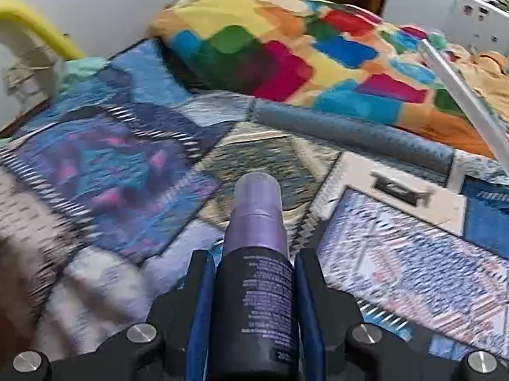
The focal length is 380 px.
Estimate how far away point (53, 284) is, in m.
0.332
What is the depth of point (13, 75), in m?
1.041
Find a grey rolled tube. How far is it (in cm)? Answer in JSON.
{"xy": [354, 132], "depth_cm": 66.1}
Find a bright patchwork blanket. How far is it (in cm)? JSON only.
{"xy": [317, 51], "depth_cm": 82.7}
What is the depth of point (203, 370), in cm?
7.9
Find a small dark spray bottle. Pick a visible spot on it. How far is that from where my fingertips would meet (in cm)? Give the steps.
Where the fingertips would meet: pixel (254, 265), depth ≈ 13.1 cm
Small dark spray bottle: pixel (253, 312), depth ≈ 9.5 cm
Forward = object depth − fingertip depth = 9.5 − 13.1 = -3.6 cm
Right of the fingertips ≈ 0.0 cm
Down from the fingertips ≈ 0.3 cm
Distance = √(forward² + right² + down²) = √((-3.6)² + 0.0² + 0.3²) = 3.6 cm
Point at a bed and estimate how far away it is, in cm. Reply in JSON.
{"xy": [106, 163], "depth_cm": 46.0}
